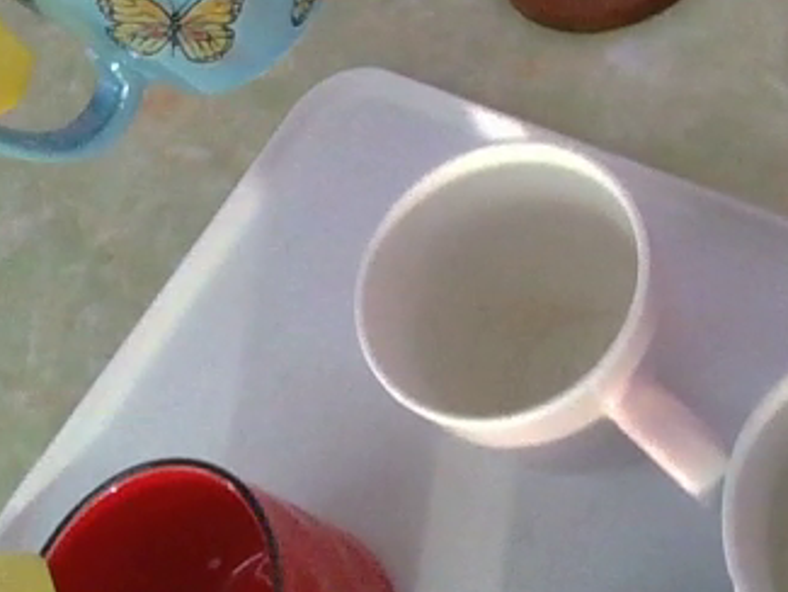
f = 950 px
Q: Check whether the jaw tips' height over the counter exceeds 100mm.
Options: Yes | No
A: Yes
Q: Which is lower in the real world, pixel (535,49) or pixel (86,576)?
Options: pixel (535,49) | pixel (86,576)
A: pixel (535,49)
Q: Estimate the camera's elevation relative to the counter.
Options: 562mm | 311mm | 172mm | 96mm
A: 311mm
